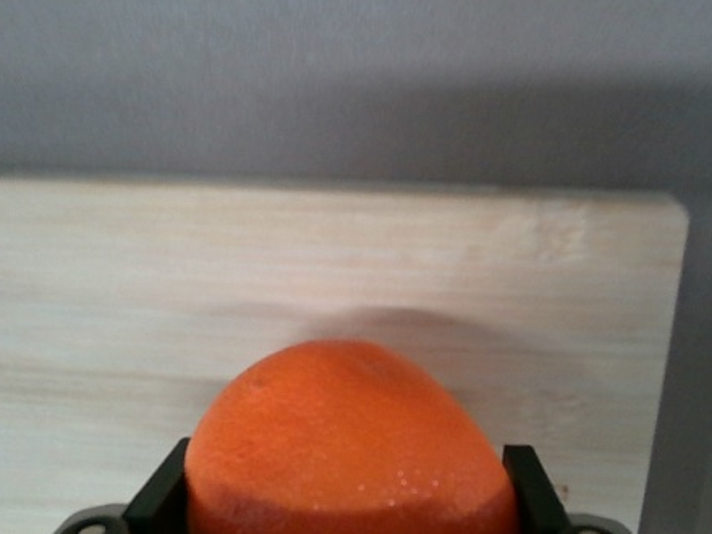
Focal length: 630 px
<question>which of the spot at [157, 46] and the spot at [329, 385] does the camera see from farther away
Return JSON.</question>
<answer>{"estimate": "spot at [157, 46]"}</answer>
<question>Estimate the distance between the camera and the orange located at [351, 494]. Answer in millimeters. Return JSON.</question>
<answer>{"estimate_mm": 119}</answer>
<question>Measured from the camera, is the spot at [159, 389] farther than the spot at [502, 63]? Return JSON.</question>
<answer>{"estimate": true}</answer>
<question>Tell me the distance from the viewpoint to the spot at [23, 4]. Answer in millimeters. Return JSON.</question>
<answer>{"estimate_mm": 173}</answer>
<question>Which is nearest the camera out of the spot at [131, 508] and the spot at [452, 275]? Return JSON.</question>
<answer>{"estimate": "spot at [131, 508]"}</answer>
